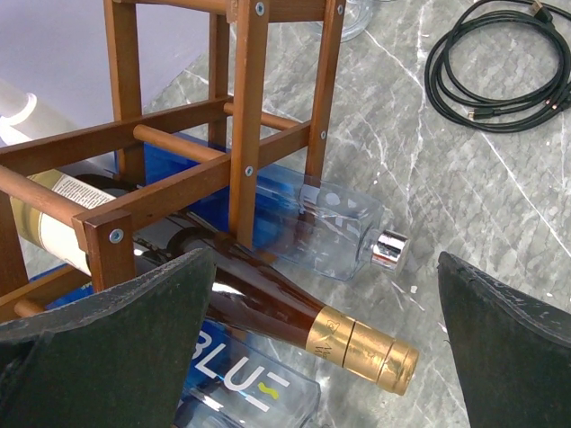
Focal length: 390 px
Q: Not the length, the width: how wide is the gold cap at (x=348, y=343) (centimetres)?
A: ~3 cm
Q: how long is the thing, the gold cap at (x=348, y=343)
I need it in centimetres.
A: ~6 cm
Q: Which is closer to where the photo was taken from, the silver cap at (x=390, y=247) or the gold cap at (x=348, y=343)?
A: the gold cap
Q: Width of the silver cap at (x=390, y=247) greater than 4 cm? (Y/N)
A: N
